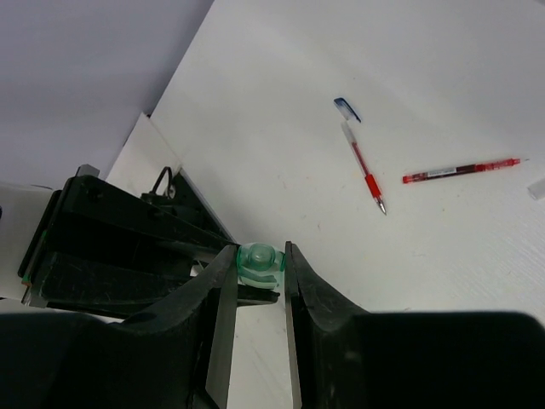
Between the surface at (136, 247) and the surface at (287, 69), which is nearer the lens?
The surface at (136, 247).
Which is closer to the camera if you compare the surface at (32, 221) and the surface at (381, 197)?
The surface at (32, 221).
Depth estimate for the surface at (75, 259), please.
About 163 millimetres.
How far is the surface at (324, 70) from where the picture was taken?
About 473 millimetres.
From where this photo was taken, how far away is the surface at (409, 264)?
About 401 millimetres.
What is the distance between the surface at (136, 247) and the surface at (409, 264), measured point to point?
About 322 millimetres.
